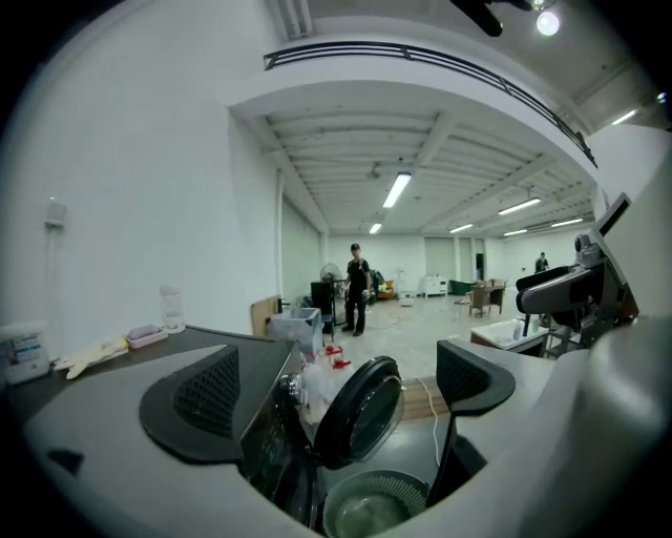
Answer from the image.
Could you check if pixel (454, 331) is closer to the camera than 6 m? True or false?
True.
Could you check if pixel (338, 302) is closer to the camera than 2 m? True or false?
False.
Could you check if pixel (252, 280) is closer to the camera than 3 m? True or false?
True.
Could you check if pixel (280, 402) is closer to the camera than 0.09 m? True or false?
False.
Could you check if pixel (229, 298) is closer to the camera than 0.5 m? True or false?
False.
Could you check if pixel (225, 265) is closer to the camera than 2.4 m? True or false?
True.
